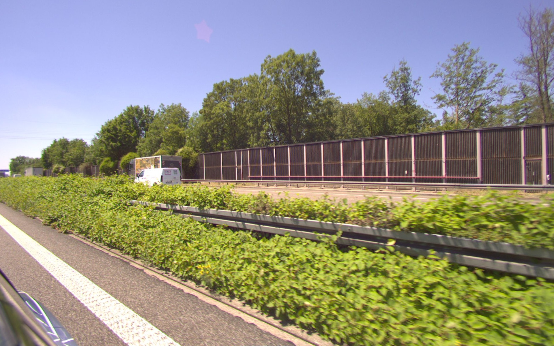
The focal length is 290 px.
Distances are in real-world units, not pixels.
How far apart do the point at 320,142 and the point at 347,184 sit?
978 centimetres

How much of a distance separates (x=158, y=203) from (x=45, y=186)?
12.5 metres

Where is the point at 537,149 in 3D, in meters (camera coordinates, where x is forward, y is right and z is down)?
(17.59, 16.20, -1.34)

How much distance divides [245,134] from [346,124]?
27101 millimetres

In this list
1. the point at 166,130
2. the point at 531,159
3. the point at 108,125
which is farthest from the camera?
the point at 108,125

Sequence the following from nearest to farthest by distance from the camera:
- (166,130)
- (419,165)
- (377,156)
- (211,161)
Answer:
(419,165)
(377,156)
(211,161)
(166,130)

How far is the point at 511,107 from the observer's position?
22237 mm

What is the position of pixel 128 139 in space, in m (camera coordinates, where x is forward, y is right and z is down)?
(61.55, -30.91, -6.66)

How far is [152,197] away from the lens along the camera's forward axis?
777 cm

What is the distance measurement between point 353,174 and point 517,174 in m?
10.8

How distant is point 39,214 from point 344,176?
21.3 metres

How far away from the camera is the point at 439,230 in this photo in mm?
3261

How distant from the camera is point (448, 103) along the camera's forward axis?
26.9 metres

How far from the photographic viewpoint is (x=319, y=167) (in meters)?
27.2

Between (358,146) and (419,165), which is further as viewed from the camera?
(358,146)

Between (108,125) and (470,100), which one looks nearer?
(470,100)

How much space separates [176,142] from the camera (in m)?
48.6

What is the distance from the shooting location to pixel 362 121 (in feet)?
195

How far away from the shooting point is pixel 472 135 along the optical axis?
63.1 feet

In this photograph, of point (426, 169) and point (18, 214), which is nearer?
point (18, 214)

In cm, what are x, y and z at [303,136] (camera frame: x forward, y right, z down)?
(3771, 403, -456)

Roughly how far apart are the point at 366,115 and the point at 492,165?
57672mm

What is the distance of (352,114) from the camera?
57829mm
